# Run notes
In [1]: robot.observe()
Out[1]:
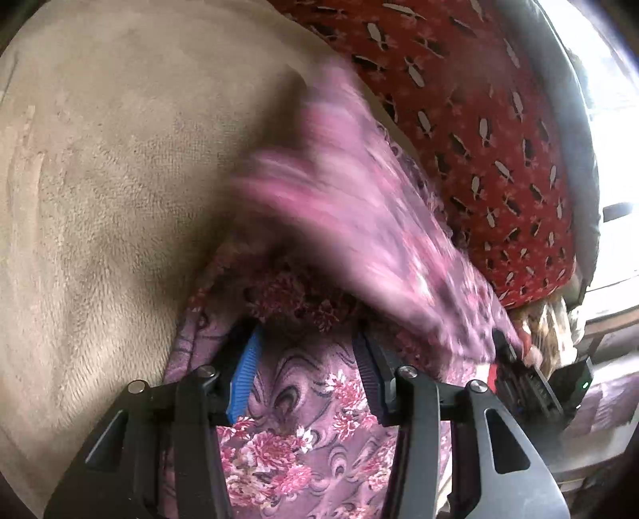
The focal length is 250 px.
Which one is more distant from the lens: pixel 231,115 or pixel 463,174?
Pixel 463,174.
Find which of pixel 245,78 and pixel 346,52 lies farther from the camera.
Pixel 346,52.
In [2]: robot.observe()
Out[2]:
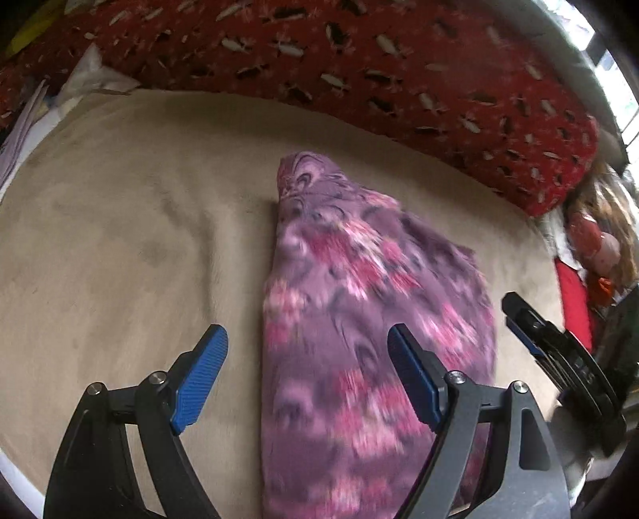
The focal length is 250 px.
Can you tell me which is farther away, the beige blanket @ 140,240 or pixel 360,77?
Pixel 360,77.
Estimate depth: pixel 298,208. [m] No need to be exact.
0.17 meters.
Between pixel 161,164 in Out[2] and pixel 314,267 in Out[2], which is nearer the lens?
Pixel 314,267 in Out[2].
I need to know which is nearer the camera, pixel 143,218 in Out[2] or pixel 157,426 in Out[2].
Pixel 157,426 in Out[2].
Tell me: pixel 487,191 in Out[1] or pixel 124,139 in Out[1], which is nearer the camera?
Pixel 124,139 in Out[1].
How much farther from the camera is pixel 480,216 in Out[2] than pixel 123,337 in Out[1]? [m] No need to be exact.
0.20 meters.
